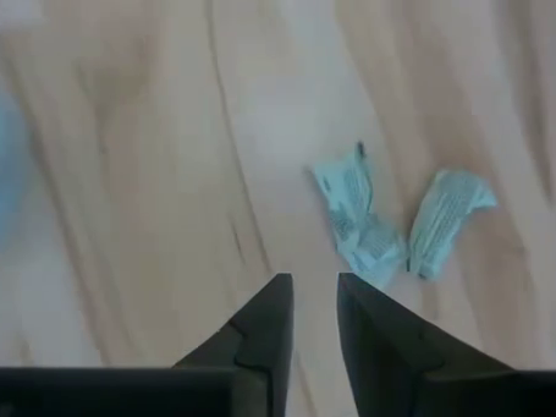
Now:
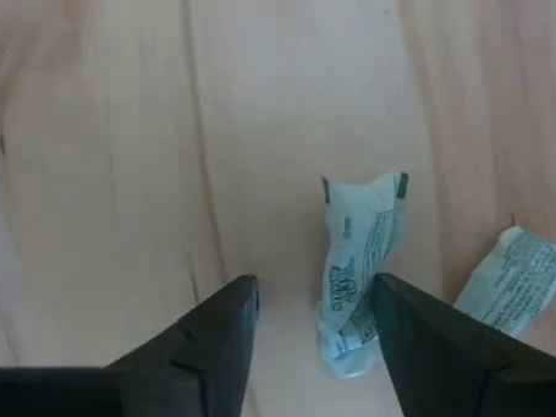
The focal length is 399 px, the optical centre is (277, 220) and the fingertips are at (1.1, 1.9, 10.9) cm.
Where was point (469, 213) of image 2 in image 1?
[410, 160]
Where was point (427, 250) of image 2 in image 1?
[387, 187]
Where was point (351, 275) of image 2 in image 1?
[344, 214]
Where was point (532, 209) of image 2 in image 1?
[452, 152]
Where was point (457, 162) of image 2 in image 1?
[396, 129]
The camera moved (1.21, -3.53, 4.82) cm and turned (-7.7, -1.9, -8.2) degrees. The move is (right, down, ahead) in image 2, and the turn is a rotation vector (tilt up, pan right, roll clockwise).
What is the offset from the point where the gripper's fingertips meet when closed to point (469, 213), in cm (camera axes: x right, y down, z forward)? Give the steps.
Same point in image 1: (410, 160)
Lens distortion: small
With the camera's turn undone = (410, 160) rotated by (7.7, 1.9, 8.2) degrees = (440, 124)
Disparity in y = 124 - 213 = -89 px
Pixels from centre = 124 - 220 = -96 px
Depth = (focal length · move down - pixels from centre · move ahead) / disparity = (399 · (-3.53) - (-96) · 4.82) / (-89) = (-1408.47 - (-462.72)) / (-89) = -945.75 / (-89) = 10.6 cm
Right of the camera = (x - centre x) · depth / focal length = (469 - 277) · 10.6 / 399 = 5.1 cm
Down from the camera = (y - centre y) · depth / focal length = (213 - 220) · 10.6 / 399 = -0.2 cm
From the fingertips = (right, down, depth) - fingertips = (5.1, -0.2, 10.6) - (1.1, 1.9, 10.9) = (4.0, -2.1, -0.3) cm
Between the fingers? no
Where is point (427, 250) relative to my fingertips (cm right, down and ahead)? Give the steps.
Same point in image 1: (387, 187)
Lens distortion: small
With the camera's turn undone = (387, 187) rotated by (7.7, 1.9, 8.2) degrees = (411, 149)
Disparity in y = 149 - 250 = -101 px
Pixels from centre = 149 - 220 = -71 px
Depth = (focal length · move down - pixels from centre · move ahead) / disparity = (399 · (-3.53) - (-71) · 4.82) / (-101) = (-1408.47 - (-342.22)) / (-101) = -1066.25 / (-101) = 10.6 cm
Right of the camera = (x - centre x) · depth / focal length = (427 - 277) · 10.6 / 399 = 4.0 cm
Down from the camera = (y - centre y) · depth / focal length = (250 - 220) · 10.6 / 399 = 0.8 cm
From the fingertips = (right, down, depth) - fingertips = (4.0, 0.8, 10.6) - (1.1, 1.9, 10.9) = (2.9, -1.1, -0.3) cm
Between the fingers? maybe
